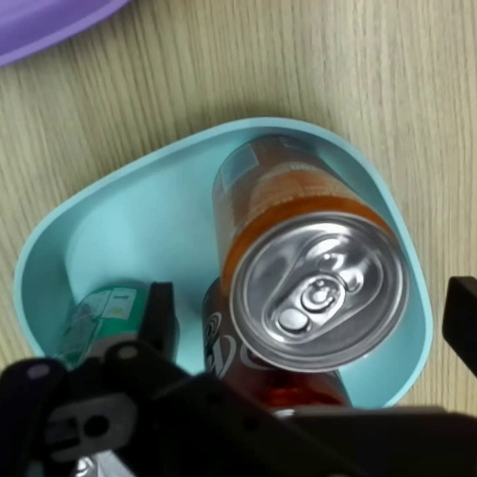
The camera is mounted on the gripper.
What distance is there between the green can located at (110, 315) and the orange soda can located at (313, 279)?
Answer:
4.6 inches
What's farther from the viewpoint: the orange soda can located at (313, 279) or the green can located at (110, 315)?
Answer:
the green can
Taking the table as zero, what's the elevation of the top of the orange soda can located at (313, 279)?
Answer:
4.3 inches
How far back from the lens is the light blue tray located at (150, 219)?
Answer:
9.8 inches
